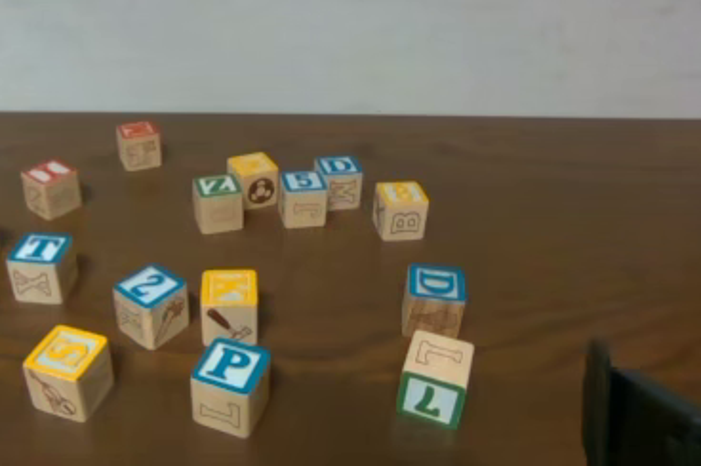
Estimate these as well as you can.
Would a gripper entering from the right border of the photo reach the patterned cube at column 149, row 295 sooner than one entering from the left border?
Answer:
no
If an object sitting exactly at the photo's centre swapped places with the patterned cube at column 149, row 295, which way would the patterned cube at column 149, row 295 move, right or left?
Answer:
right
